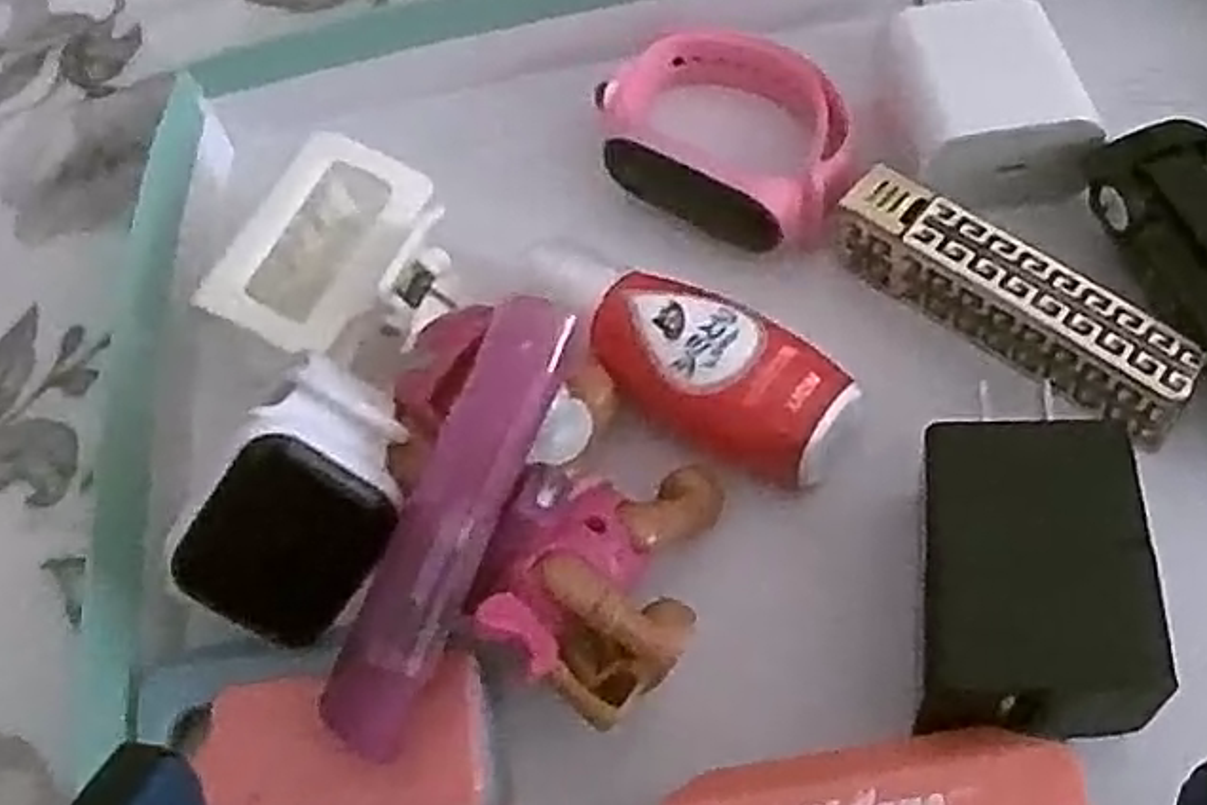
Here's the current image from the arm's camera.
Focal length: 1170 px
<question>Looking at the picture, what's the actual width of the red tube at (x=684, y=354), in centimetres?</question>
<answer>Approx. 2.8 centimetres</answer>
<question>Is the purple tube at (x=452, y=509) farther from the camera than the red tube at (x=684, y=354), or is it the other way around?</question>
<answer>The red tube</answer>
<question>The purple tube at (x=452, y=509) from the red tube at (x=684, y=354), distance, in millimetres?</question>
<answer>Approx. 57 millimetres</answer>
